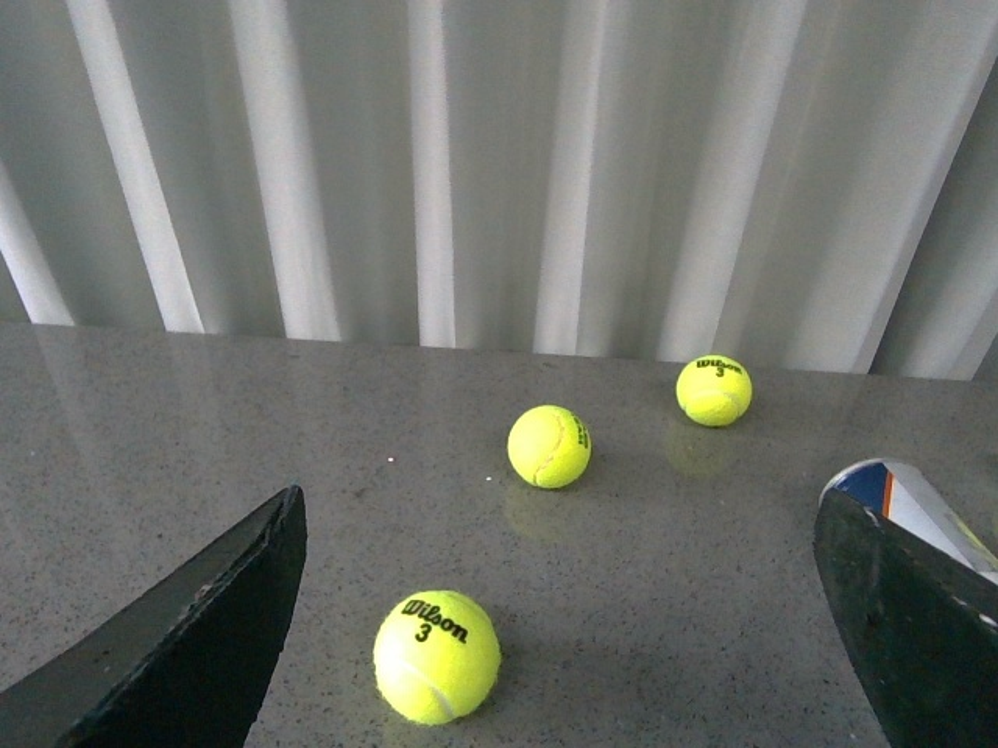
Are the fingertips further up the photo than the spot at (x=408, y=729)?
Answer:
Yes.
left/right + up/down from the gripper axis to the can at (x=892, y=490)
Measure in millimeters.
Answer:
Shift 245mm right and 189mm down.
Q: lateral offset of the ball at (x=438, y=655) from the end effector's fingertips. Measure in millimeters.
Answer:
Around 39mm left.
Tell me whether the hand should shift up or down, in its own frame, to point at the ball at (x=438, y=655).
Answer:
Go down.
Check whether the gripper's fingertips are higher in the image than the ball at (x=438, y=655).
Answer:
Yes.
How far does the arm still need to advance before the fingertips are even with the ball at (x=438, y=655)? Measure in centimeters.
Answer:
Looks like 12.5cm.
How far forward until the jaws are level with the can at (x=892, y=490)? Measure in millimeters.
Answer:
Looks like 232mm.
